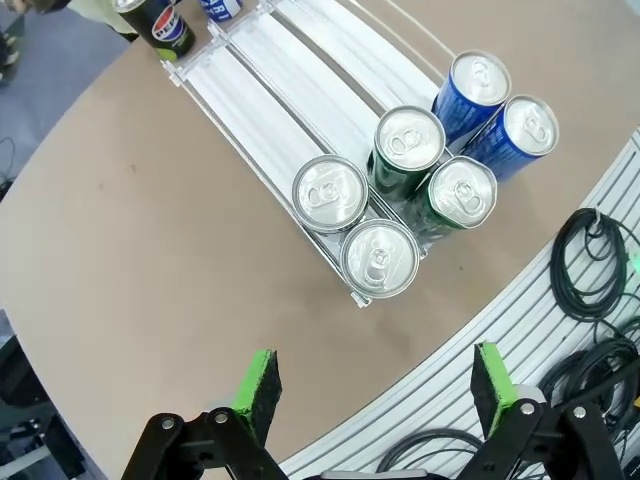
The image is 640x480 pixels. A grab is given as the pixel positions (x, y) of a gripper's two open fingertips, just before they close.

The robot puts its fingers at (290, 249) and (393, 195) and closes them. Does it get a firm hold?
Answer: Yes

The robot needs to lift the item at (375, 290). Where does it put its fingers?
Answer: [[321, 254], [386, 202]]

